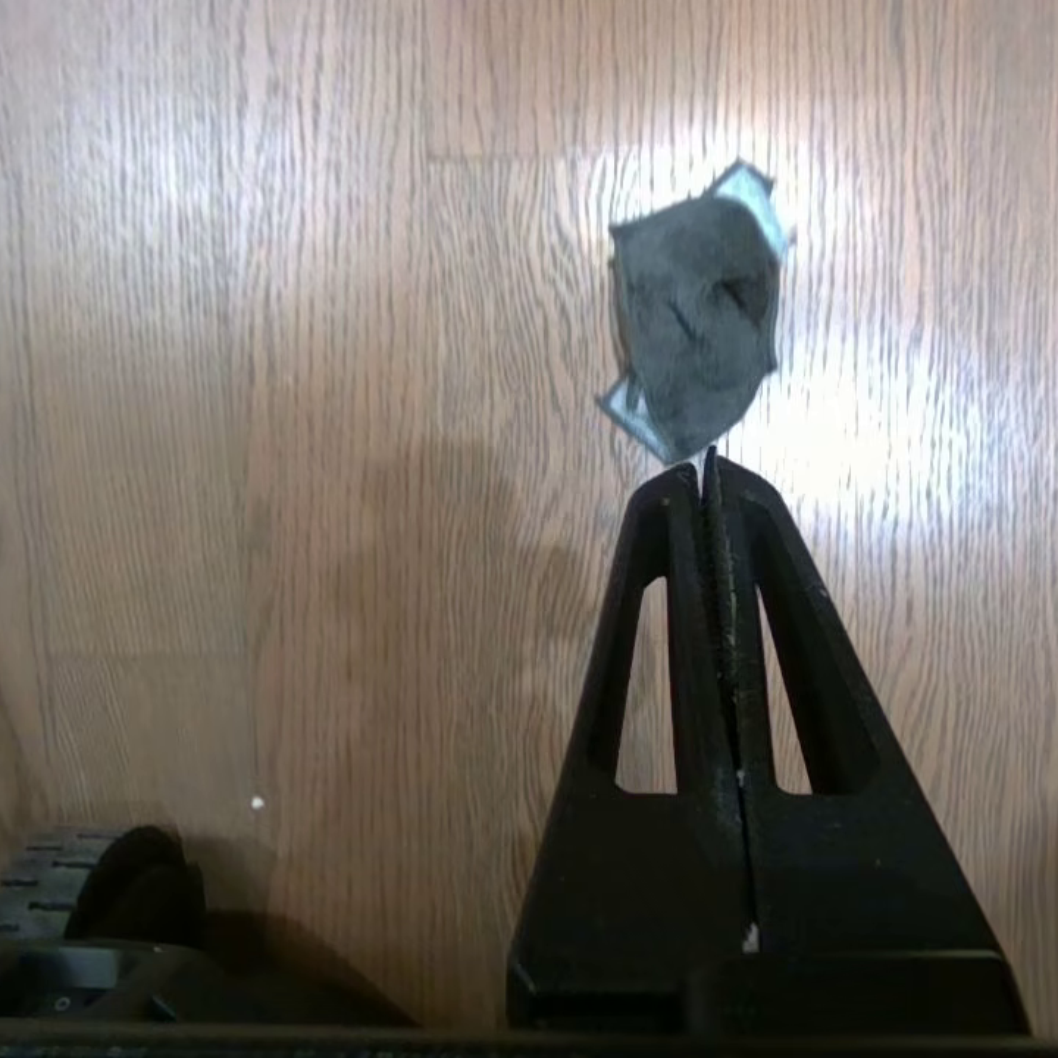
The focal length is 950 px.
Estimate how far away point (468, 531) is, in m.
0.58
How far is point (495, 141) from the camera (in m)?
0.57
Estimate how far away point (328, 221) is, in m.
0.57
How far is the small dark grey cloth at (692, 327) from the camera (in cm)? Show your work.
Real size ~ 8.9 cm
Edges: (619, 323), (773, 332)
Apparent size = sqrt((773 - 619)**2 + (332 - 323)**2) = 154 px
Depth = focal length * real size / apparent size = 950 * 8.9 / 154 = 54.9 cm
